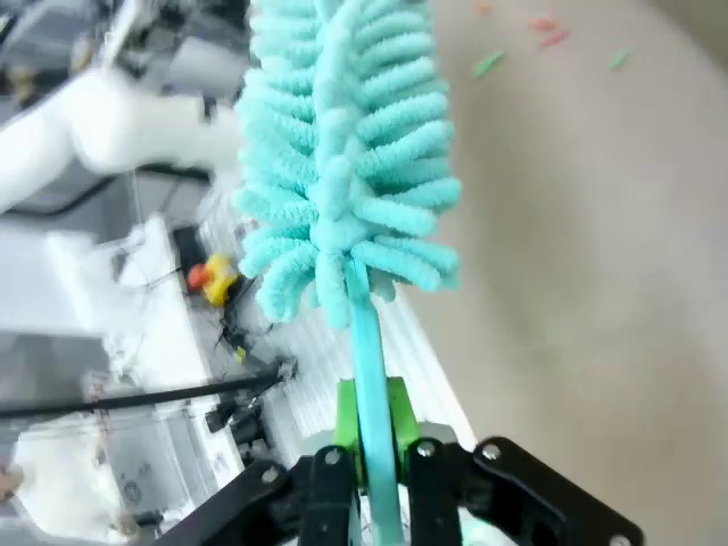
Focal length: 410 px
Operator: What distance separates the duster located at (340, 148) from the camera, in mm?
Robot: 140mm
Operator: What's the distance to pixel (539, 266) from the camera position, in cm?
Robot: 33.2cm
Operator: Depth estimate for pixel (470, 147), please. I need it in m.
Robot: 0.373m
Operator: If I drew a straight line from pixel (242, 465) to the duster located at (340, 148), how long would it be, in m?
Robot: 0.725m
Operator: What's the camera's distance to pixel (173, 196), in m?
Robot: 2.565m
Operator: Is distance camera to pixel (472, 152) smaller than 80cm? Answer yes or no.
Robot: Yes
